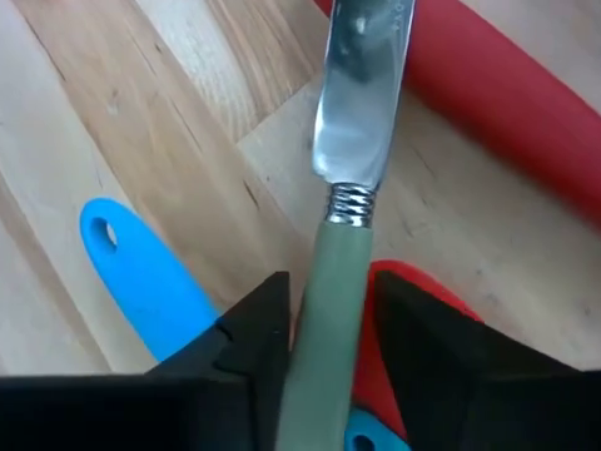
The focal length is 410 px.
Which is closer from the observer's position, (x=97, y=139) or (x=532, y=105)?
(x=532, y=105)

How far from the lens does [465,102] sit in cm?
9.6

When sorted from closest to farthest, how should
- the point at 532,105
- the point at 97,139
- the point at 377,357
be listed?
the point at 532,105 → the point at 377,357 → the point at 97,139

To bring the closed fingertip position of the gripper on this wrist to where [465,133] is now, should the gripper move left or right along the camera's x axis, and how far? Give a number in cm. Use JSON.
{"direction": "right", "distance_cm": 3.1}

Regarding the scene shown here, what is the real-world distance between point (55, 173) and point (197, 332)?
0.09 m

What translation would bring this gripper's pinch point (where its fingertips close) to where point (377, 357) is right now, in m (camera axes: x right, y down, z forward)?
(0.009, 0.017, 0.001)

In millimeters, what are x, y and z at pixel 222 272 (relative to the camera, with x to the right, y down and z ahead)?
(-25, 15, 131)

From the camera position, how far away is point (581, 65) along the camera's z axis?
3.80 inches

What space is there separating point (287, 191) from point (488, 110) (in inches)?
2.30

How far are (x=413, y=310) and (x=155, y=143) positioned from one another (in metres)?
0.10

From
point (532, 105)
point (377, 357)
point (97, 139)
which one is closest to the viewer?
point (532, 105)

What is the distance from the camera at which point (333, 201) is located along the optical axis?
0.321 feet

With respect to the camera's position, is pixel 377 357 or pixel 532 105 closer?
pixel 532 105

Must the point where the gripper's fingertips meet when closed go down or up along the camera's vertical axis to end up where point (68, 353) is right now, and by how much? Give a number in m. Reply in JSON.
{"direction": "down", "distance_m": 0.030}

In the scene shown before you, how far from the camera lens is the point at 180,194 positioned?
0.14m

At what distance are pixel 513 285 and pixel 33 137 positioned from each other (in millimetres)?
172

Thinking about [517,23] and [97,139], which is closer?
[517,23]

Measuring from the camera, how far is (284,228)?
4.87 inches

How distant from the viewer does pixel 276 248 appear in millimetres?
125

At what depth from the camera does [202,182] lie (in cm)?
13.2

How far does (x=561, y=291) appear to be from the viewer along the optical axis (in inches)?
3.95

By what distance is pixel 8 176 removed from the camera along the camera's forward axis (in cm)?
16.0

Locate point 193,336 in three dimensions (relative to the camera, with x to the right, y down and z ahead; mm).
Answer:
(-29, 30, 109)

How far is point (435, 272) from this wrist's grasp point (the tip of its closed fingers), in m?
0.03

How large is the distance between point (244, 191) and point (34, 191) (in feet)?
0.29

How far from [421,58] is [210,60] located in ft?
0.22

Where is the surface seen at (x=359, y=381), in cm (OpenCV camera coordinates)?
(1.6, 4.3, 11.1)
